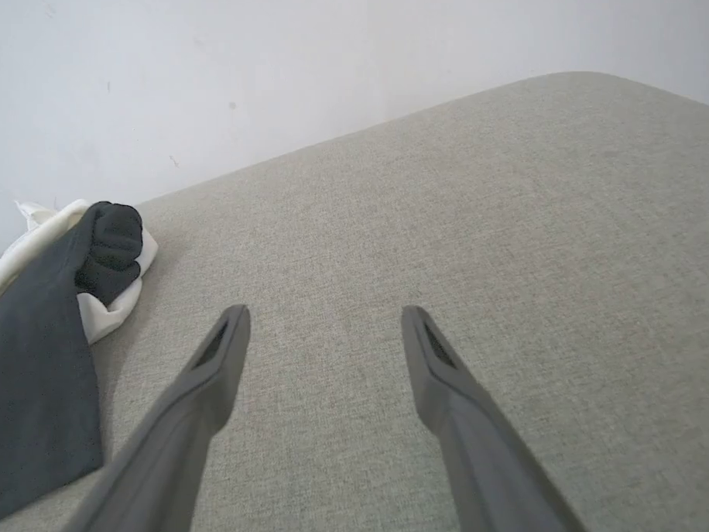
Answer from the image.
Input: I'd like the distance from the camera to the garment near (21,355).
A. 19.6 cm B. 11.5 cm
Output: A
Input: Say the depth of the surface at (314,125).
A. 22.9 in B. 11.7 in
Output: A
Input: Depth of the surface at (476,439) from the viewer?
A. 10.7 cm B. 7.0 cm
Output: B
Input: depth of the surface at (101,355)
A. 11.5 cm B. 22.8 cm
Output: B
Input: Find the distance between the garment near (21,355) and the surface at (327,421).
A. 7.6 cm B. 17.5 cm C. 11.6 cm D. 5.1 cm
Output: B
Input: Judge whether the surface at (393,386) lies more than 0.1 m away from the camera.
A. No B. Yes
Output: B
